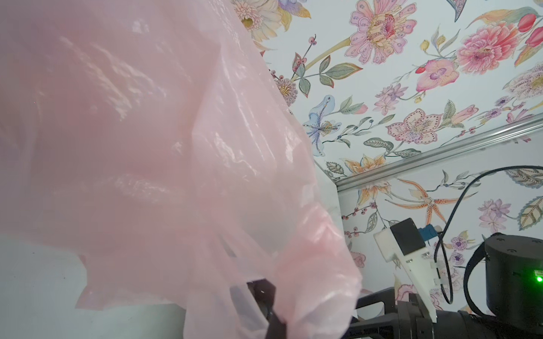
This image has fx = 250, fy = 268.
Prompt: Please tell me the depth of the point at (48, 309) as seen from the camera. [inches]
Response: 7.7 inches.

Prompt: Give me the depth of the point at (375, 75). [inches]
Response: 23.1 inches.

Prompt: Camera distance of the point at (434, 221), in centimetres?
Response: 74.0 centimetres.

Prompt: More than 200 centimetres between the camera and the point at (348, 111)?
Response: No.

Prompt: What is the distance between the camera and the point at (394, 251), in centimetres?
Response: 26.3 centimetres.

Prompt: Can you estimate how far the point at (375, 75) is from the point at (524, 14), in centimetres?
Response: 29.6 centimetres.

